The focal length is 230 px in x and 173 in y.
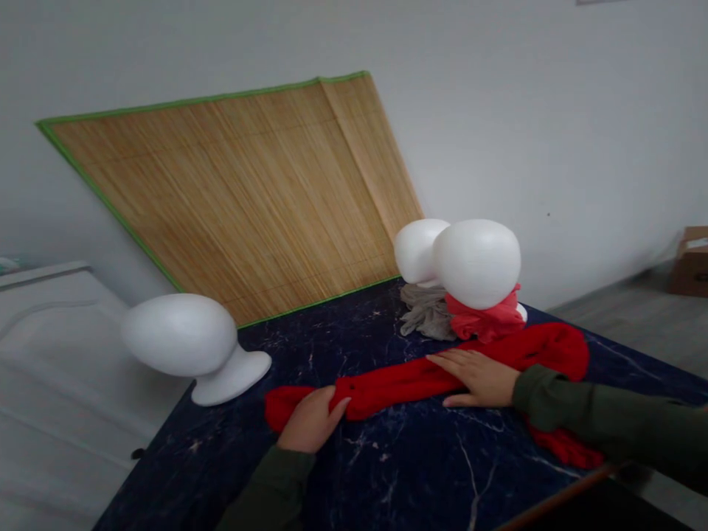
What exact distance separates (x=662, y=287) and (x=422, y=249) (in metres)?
1.920

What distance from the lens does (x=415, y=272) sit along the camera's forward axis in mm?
567

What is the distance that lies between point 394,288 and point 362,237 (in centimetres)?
26.3

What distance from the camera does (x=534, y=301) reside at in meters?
1.712

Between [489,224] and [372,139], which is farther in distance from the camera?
[372,139]

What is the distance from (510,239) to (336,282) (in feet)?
1.981

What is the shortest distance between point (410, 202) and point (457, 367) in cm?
70.5

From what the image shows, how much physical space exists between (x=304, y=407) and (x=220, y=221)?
2.242ft

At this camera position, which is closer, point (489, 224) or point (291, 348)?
point (489, 224)

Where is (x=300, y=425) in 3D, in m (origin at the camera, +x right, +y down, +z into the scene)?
(-0.074, 0.298, 0.328)

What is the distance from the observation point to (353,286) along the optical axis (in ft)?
2.834

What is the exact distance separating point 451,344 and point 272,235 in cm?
65.2

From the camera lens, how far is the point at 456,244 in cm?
38.4

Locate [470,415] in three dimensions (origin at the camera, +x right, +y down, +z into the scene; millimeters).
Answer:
(164, 278, 295)

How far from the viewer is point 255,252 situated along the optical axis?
78.7cm

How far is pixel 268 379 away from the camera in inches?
20.87

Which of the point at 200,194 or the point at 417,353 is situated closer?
the point at 417,353

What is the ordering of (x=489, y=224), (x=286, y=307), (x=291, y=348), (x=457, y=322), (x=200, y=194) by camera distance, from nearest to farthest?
(x=489, y=224) < (x=457, y=322) < (x=291, y=348) < (x=200, y=194) < (x=286, y=307)

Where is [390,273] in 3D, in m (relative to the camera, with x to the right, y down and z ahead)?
(0.144, 0.041, 0.887)

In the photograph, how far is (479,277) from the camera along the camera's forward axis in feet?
1.225

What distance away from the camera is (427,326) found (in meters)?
0.488

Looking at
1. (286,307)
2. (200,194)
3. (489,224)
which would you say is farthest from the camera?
(286,307)

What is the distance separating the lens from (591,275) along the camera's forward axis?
1.554 metres
